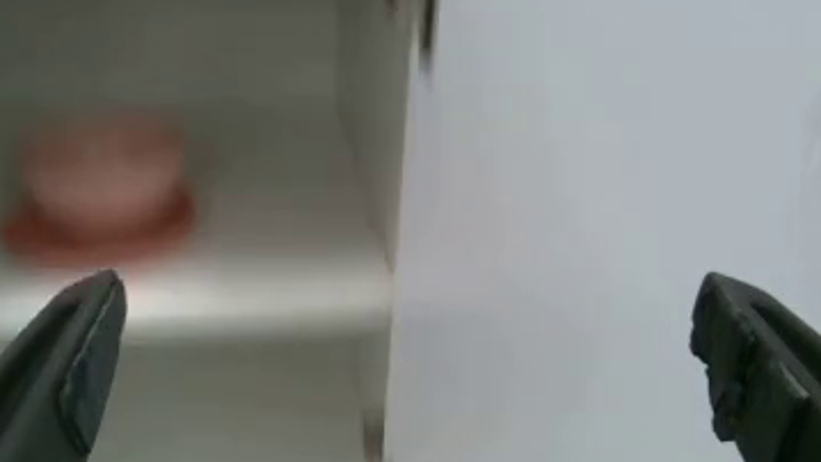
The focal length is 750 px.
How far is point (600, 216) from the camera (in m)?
0.32
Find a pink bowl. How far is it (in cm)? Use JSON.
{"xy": [104, 163], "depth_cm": 60.4}
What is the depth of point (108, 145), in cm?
64.0
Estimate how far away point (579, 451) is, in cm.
36.4
